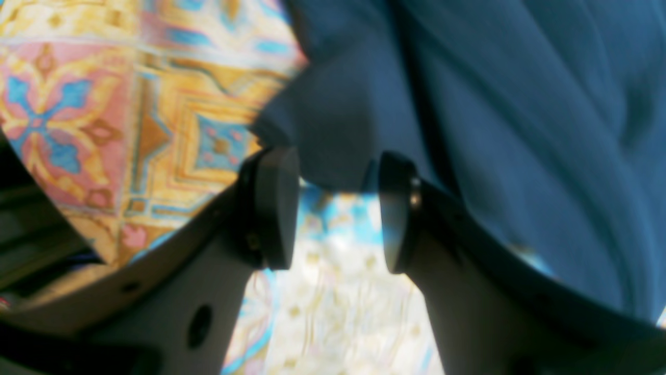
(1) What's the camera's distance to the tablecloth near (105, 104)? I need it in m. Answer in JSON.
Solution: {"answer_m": 0.137}
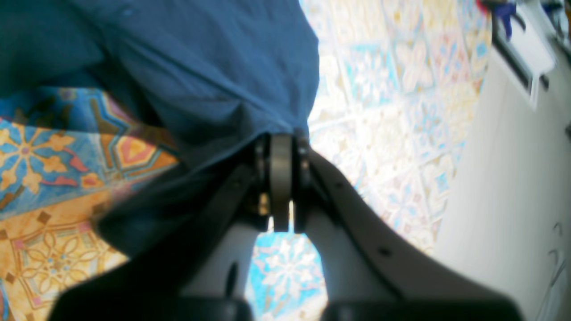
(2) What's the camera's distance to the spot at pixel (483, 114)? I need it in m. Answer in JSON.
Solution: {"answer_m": 0.442}
